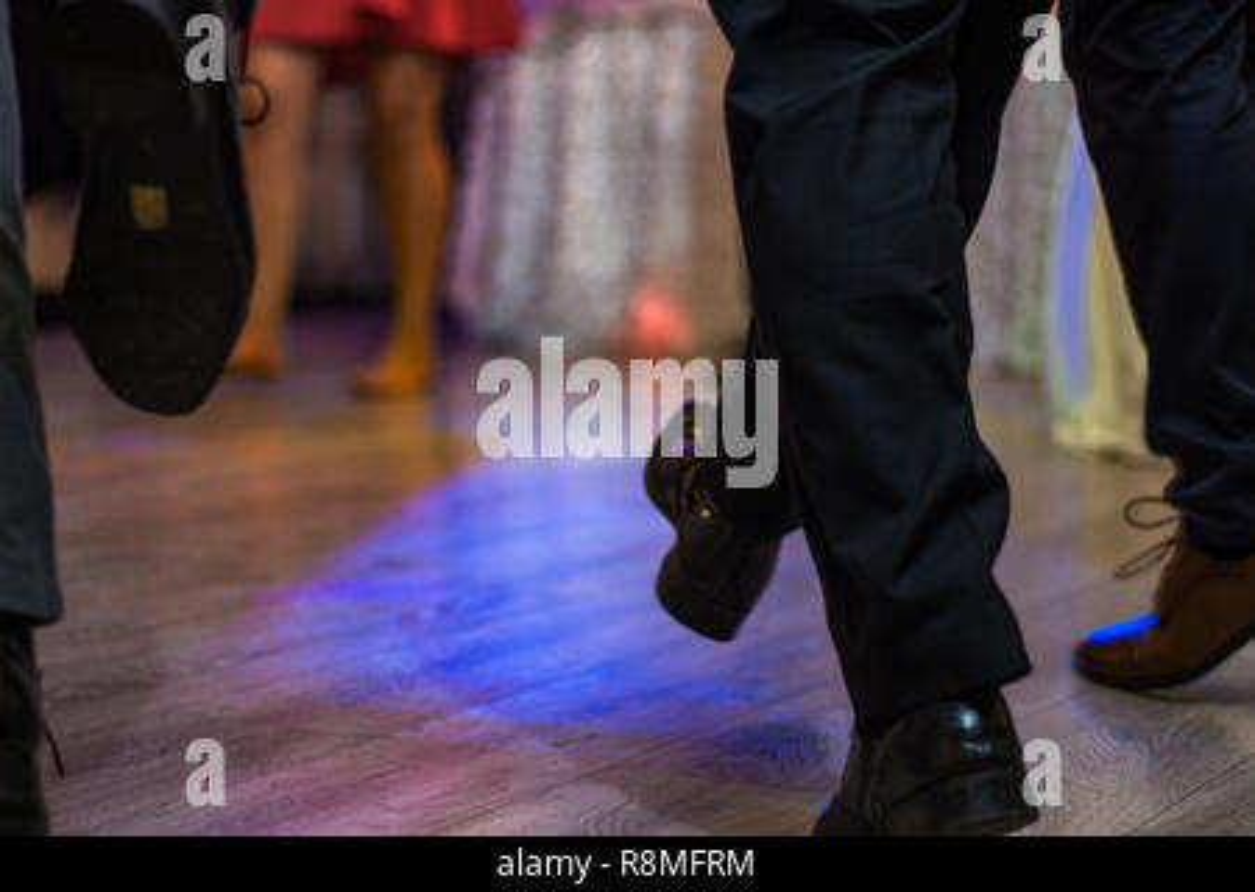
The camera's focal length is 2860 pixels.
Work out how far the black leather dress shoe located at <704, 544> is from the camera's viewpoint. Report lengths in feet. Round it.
8
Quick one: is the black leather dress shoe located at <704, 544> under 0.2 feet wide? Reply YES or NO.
NO
